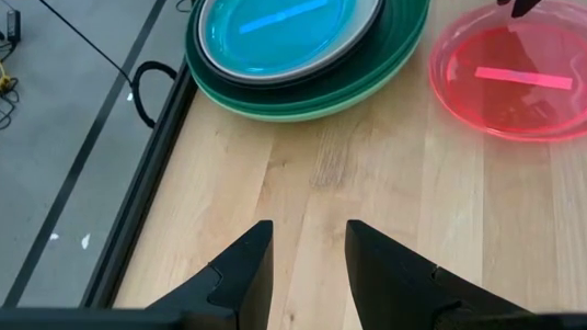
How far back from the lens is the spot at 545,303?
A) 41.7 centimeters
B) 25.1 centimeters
B
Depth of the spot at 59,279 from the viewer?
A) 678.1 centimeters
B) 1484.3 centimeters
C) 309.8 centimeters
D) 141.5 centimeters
D
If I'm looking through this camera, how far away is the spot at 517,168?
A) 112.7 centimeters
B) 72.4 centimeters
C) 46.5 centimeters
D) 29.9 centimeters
D
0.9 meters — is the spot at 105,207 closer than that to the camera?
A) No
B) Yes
A
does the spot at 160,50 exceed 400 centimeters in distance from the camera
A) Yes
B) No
B
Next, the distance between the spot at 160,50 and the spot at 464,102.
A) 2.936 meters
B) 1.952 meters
B
